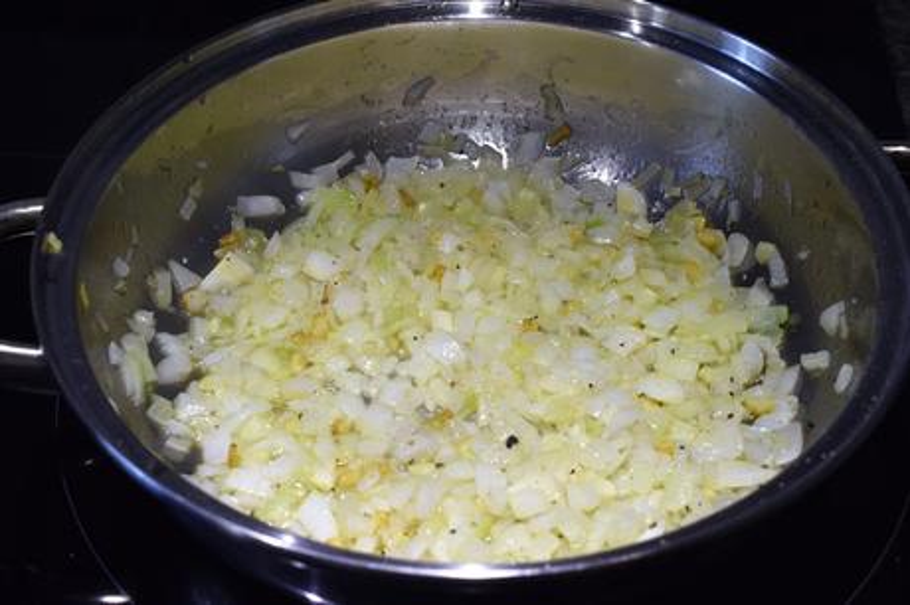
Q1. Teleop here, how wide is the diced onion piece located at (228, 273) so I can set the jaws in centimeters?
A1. 0.9 cm

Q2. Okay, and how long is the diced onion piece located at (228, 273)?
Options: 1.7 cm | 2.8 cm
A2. 1.7 cm

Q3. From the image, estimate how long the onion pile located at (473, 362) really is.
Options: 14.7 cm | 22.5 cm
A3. 22.5 cm

